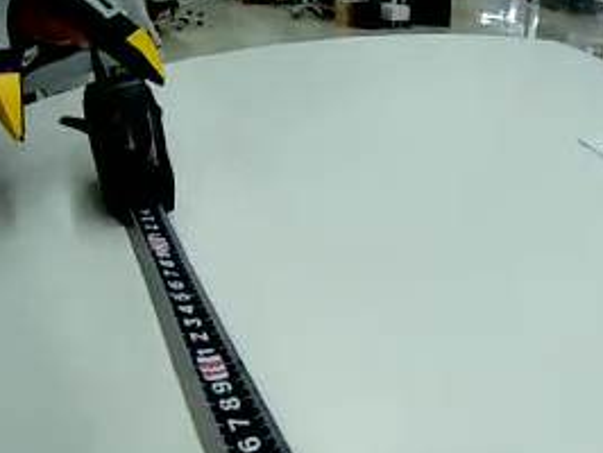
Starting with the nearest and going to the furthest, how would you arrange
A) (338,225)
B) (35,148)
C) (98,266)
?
(98,266) → (338,225) → (35,148)

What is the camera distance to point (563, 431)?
16.9cm

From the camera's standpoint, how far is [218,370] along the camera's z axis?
18.7 centimetres

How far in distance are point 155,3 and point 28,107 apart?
455.8cm

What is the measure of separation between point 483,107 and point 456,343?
35.3 cm

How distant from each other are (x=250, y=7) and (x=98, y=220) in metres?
5.677

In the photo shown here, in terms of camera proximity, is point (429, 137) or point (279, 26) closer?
point (429, 137)

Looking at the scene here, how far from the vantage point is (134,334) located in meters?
0.216

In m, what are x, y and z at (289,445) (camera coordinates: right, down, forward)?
(-0.004, 0.083, 0.168)

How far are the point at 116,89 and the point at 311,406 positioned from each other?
21.8cm

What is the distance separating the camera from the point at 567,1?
5092 millimetres

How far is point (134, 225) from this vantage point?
279 millimetres

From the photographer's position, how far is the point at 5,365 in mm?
196

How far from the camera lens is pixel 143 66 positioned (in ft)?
1.037

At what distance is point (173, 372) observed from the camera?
0.197 m

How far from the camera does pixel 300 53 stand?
0.657m

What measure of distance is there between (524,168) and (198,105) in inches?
12.55

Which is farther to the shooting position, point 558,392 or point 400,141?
point 400,141

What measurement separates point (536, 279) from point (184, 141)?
295 mm

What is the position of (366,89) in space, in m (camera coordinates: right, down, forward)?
(0.072, -0.152, 0.512)

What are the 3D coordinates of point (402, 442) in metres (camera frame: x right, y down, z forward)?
(0.041, 0.082, 0.169)

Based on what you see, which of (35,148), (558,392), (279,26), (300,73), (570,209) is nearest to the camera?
(558,392)

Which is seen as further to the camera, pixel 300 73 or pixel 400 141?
pixel 300 73
